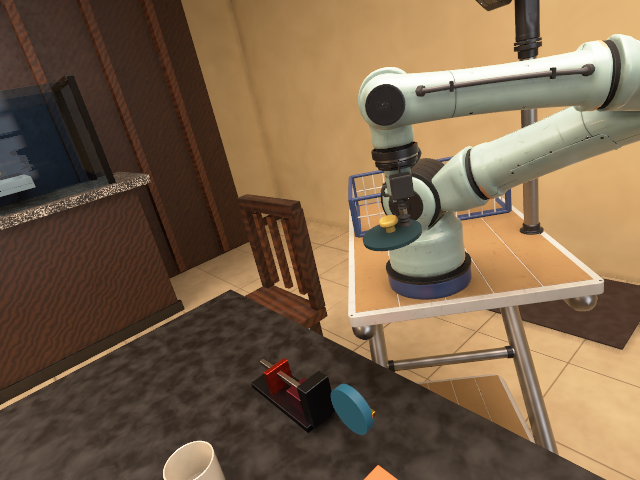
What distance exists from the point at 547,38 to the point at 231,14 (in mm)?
3087

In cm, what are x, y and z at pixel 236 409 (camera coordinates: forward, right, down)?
(92.4, -19.0, 38.5)

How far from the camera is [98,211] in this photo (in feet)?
8.793

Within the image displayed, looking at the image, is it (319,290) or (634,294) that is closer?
(319,290)

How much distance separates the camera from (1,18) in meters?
2.776

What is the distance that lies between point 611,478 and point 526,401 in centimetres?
53.2

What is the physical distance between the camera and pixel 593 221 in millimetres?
2336

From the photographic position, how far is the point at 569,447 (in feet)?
4.853

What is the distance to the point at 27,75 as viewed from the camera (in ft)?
9.551

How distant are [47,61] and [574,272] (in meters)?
3.584

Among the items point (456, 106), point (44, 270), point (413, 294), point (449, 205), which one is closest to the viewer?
point (456, 106)

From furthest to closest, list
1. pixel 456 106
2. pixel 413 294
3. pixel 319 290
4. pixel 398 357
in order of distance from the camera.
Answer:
pixel 398 357, pixel 319 290, pixel 413 294, pixel 456 106

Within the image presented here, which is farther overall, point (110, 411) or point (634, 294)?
point (634, 294)

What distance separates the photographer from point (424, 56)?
8.931ft

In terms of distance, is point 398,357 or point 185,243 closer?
point 398,357

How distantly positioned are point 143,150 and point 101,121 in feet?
1.239

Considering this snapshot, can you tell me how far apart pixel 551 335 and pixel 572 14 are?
161.2cm

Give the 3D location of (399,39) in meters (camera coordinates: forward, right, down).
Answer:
(2.813, 0.550, -1.387)

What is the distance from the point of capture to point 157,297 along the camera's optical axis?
3.020 meters

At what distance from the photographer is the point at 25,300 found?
2.496 metres

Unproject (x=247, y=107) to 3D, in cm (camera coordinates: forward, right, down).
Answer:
(434.8, -77.5, -141.7)

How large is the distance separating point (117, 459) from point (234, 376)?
29.8 centimetres

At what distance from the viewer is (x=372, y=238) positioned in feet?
2.135
